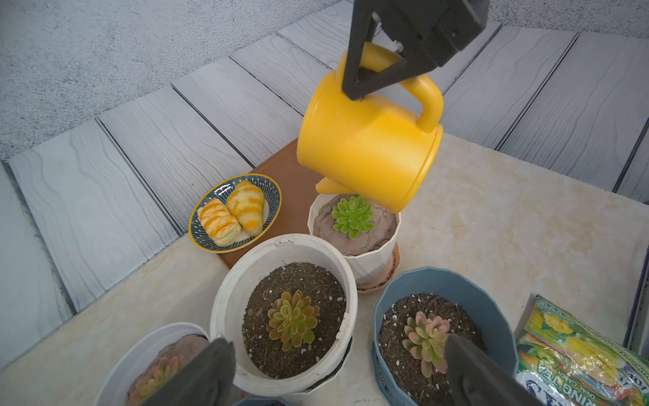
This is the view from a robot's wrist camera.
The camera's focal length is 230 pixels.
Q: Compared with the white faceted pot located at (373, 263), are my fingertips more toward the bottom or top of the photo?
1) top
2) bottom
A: 2) bottom
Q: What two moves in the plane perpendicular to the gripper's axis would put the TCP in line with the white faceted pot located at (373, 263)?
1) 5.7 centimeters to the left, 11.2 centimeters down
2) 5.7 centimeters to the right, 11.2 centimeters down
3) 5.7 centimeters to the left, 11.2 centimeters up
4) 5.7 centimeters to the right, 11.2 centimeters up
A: 2) 5.7 centimeters to the right, 11.2 centimeters down
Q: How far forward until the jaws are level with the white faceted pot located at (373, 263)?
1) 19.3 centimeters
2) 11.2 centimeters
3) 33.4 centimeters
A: 1) 19.3 centimeters
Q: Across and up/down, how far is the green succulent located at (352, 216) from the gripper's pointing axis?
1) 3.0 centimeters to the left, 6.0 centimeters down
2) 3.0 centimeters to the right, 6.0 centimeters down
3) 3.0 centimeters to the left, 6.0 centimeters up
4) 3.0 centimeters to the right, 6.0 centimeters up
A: 2) 3.0 centimeters to the right, 6.0 centimeters down
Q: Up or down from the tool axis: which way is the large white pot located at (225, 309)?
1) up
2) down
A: 2) down
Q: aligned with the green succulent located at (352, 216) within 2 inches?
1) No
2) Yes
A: 1) No
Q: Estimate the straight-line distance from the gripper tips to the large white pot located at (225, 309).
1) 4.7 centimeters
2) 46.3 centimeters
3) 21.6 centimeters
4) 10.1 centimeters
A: 3) 21.6 centimeters
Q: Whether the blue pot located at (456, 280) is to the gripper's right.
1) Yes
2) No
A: 1) Yes
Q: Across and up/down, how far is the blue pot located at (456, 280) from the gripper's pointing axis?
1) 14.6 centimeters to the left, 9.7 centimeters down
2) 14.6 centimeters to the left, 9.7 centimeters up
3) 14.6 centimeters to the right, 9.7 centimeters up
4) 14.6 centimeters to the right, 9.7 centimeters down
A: 4) 14.6 centimeters to the right, 9.7 centimeters down
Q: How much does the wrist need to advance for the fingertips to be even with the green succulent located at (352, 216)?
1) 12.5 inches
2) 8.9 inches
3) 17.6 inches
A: 2) 8.9 inches
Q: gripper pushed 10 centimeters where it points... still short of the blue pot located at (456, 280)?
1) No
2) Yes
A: 2) Yes
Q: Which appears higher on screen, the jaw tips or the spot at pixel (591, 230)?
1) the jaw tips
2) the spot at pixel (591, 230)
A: 2) the spot at pixel (591, 230)
